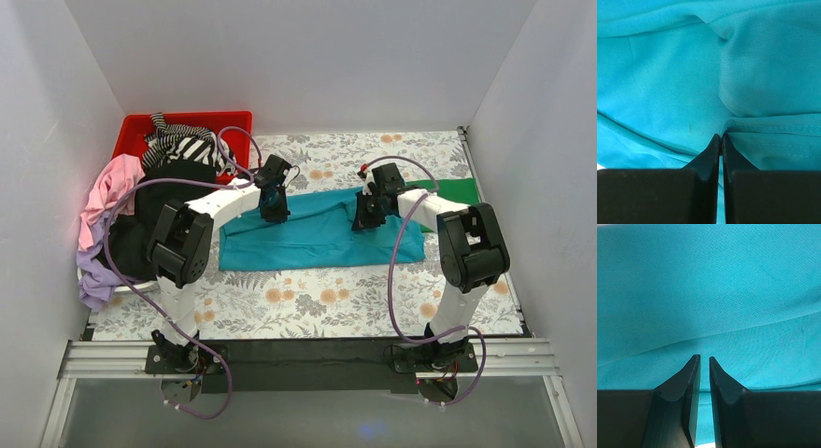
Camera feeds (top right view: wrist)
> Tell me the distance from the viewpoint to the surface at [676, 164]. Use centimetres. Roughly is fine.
19 centimetres
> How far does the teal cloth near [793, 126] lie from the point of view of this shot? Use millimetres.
119 millimetres
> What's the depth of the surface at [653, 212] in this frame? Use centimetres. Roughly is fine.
3 centimetres
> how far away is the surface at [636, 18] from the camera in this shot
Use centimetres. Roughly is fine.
13 centimetres
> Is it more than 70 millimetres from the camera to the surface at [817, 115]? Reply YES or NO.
YES
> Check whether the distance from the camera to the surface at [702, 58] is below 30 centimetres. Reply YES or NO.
YES
